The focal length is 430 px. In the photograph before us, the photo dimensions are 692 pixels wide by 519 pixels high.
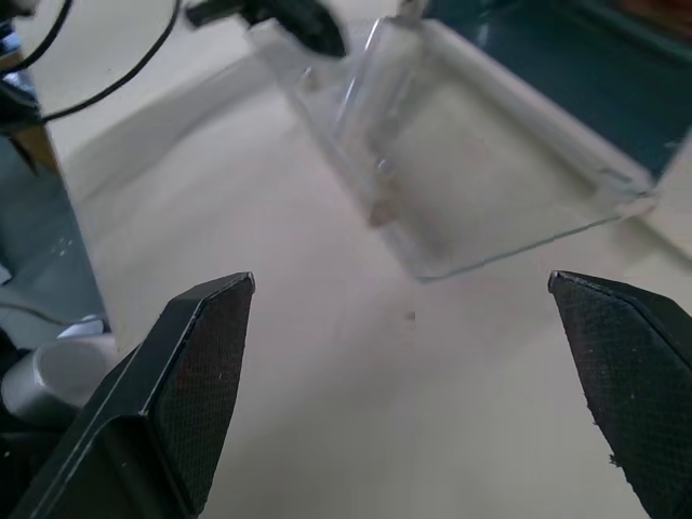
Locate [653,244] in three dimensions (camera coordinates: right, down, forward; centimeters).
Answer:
(17.6, -0.9, 23.8)

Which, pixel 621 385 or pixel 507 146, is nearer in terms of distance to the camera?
pixel 621 385

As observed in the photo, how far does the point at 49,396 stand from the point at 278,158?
29.4cm

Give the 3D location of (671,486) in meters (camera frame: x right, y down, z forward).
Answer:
(0.050, 0.034, 0.064)

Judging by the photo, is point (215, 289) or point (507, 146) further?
point (507, 146)

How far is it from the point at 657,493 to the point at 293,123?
0.348m

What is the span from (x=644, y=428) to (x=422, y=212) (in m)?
0.234

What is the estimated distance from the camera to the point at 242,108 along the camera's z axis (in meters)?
0.386

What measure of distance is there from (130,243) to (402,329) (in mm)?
213

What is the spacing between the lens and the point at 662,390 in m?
0.065

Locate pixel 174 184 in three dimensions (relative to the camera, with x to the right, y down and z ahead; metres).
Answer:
(-0.134, -0.061, 0.345)

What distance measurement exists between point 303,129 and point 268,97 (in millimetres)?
59

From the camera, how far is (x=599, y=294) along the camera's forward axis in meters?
0.083

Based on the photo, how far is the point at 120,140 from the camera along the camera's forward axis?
15.26 inches

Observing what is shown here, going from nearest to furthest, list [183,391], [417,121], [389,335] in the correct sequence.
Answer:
[183,391], [389,335], [417,121]

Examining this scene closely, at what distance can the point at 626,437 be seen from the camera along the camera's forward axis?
7.3 centimetres

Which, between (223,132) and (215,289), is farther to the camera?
(223,132)

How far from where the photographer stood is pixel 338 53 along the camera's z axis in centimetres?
34.9

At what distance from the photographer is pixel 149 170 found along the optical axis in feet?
1.176

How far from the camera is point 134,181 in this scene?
0.355 metres

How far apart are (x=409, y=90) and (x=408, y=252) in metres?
0.168

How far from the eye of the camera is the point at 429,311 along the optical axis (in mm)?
245

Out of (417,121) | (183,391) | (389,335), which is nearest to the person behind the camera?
(183,391)
